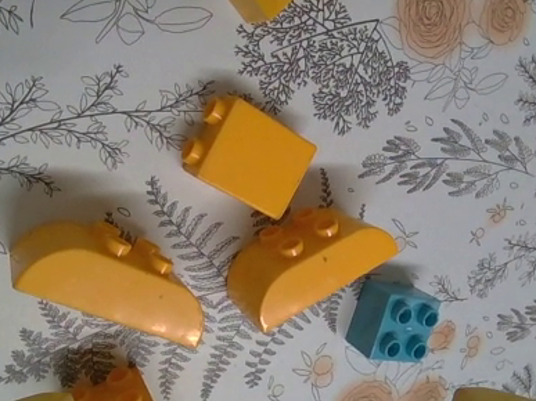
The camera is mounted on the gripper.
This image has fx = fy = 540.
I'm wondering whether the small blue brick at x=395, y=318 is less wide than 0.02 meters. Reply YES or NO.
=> NO
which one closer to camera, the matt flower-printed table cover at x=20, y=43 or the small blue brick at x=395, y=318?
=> The matt flower-printed table cover
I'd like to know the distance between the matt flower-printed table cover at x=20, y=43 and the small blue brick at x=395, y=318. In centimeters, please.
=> Approx. 18.0 centimeters
